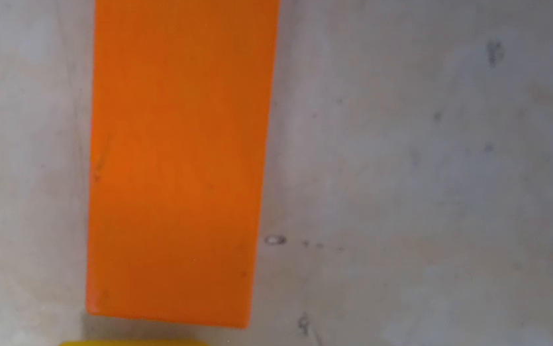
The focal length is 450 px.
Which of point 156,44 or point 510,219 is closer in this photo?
point 156,44

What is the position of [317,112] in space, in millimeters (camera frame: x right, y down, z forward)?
(6, -10, 90)

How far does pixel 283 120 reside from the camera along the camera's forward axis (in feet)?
0.29

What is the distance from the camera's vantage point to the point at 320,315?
9.1 centimetres

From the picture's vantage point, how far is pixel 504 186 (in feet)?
0.32

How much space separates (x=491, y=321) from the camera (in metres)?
0.10

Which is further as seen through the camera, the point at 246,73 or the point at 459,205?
the point at 459,205

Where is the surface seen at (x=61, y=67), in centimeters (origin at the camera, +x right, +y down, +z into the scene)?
(-4.1, -1.9, 8.2)

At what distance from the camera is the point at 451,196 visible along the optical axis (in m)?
0.10

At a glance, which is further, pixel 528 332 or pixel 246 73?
pixel 528 332

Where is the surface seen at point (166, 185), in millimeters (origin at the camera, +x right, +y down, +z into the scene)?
(-18, 2, 72)

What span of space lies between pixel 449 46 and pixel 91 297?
7.5 cm

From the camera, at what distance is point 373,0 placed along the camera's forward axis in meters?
0.09

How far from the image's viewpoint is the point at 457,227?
0.10 metres

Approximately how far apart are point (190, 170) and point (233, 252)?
0.048 ft

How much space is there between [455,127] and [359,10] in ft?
0.09

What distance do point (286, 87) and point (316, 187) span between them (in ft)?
0.06

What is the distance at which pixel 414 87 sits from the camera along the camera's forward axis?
93 mm

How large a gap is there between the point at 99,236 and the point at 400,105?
5.8cm

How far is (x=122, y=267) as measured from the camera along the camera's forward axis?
0.07m

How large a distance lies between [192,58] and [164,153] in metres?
0.01
